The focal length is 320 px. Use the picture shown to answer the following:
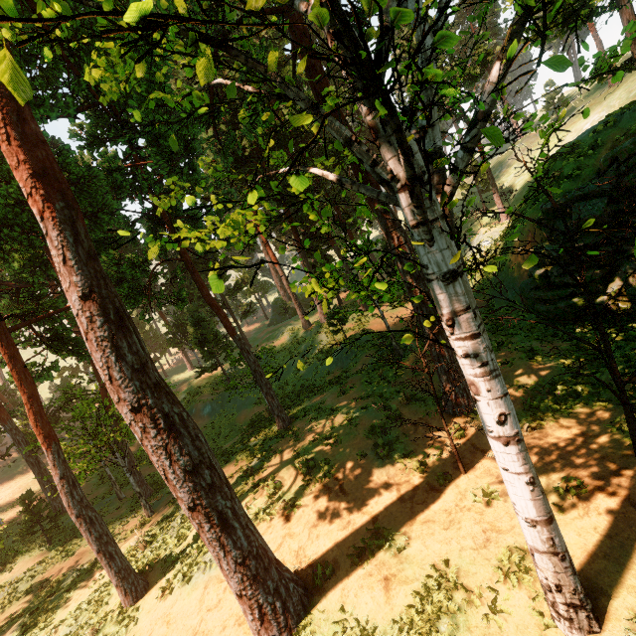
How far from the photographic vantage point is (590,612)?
523 cm

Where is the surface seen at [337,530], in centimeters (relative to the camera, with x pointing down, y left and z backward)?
(638, -58, -956)

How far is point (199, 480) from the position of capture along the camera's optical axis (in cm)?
689

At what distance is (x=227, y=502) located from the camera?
7.23 metres

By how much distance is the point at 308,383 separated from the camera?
998 inches

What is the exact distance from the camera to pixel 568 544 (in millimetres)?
6691

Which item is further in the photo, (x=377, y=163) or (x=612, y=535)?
(x=612, y=535)

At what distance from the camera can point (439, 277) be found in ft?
16.0

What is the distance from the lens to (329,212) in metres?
5.29

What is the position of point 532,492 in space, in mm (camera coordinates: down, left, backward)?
(2806, -3446, -5117)

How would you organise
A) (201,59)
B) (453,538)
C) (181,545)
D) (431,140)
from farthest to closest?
(181,545) > (453,538) > (431,140) > (201,59)

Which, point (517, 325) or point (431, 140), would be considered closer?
point (431, 140)

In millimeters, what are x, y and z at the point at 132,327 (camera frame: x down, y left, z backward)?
(202, 3970, -6812)

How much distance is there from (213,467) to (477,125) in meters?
8.22

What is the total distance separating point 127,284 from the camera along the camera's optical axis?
13820mm

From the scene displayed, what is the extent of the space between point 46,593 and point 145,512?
460 cm

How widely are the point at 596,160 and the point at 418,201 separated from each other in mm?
18506

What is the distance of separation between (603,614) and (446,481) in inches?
172

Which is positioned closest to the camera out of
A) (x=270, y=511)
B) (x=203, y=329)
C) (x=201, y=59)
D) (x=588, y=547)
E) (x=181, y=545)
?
(x=201, y=59)

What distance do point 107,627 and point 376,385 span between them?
45.9 ft

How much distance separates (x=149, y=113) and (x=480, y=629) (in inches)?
634

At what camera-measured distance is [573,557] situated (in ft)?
21.0
